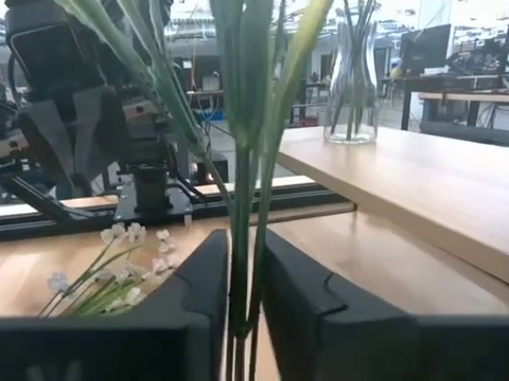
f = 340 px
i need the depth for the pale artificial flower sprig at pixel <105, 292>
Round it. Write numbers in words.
Fifteen inches

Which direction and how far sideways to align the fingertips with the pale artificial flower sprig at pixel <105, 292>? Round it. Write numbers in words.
Five inches left

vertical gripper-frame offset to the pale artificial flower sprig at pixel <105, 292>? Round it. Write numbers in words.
Seven inches down

